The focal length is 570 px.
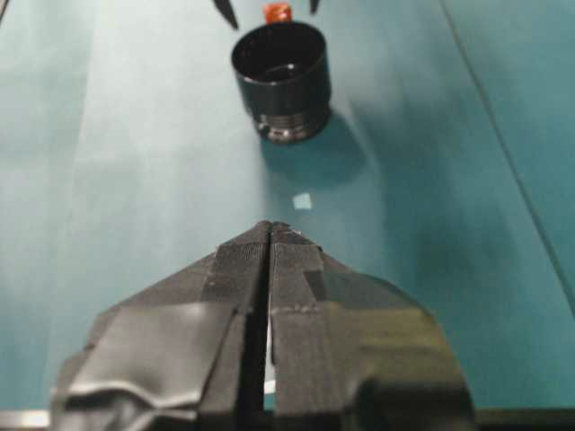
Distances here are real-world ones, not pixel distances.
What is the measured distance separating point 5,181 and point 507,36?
1.462ft

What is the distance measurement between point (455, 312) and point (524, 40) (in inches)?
10.42

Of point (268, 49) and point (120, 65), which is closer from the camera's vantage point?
point (268, 49)

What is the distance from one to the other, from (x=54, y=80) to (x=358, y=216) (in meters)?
0.345

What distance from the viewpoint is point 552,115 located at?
42.1 centimetres

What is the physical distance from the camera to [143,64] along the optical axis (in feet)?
1.748

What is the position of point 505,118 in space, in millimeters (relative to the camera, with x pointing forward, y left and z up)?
(426, -157, 94)

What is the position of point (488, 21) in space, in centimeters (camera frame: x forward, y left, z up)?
(49.1, -16.7, 19.4)

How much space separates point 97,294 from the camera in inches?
15.52

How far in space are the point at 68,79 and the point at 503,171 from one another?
409mm

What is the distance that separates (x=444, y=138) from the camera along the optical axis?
0.424m

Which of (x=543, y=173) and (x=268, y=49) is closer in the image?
(x=543, y=173)

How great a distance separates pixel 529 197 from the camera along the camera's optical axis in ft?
1.259

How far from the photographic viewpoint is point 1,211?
0.455 metres

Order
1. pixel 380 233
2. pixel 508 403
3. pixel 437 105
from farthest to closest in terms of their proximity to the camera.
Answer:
pixel 437 105 → pixel 380 233 → pixel 508 403

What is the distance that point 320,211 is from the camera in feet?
1.327

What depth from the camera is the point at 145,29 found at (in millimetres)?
564

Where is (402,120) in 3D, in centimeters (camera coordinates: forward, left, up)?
(44.0, -8.1, 9.5)

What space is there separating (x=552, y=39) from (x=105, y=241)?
1.305ft

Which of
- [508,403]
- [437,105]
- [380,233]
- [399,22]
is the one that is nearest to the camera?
[508,403]

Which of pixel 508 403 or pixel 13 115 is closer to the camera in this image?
pixel 508 403

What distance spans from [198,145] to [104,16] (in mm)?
240

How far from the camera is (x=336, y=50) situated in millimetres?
500
